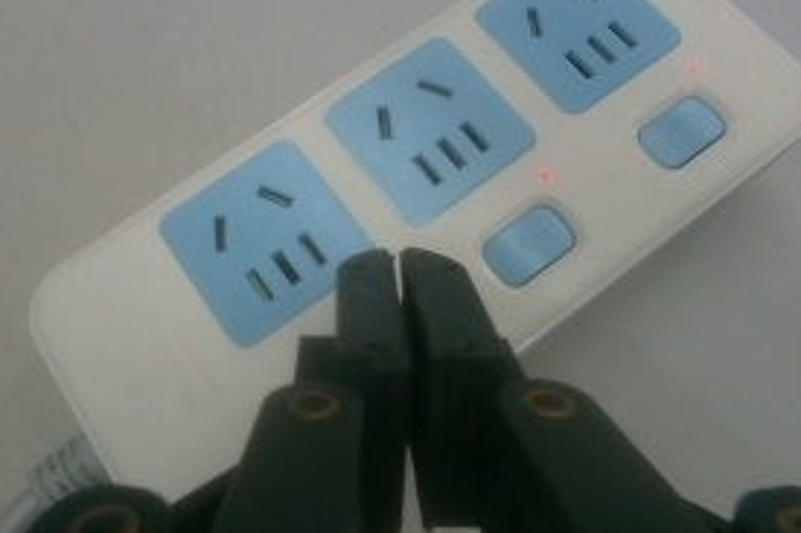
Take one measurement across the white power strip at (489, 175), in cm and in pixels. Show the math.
Physical size ≈ 16.3 cm
Edge pixels: (91, 438), (738, 11)
Apparent size = √((738 - 91)² + (438 - 11)²) = 775 px
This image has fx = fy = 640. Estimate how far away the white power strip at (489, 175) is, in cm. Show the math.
Depth = focal length · physical size / apparent size = 640 · 16.3 / 775 = 13.5 cm
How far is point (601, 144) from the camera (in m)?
0.132
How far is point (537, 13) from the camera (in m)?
0.142
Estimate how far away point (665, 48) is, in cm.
13.8
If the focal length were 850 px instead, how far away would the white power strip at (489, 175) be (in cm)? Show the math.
Depth = focal length · physical size / apparent size = 850 · 16.3 / 775 = 17.9 cm
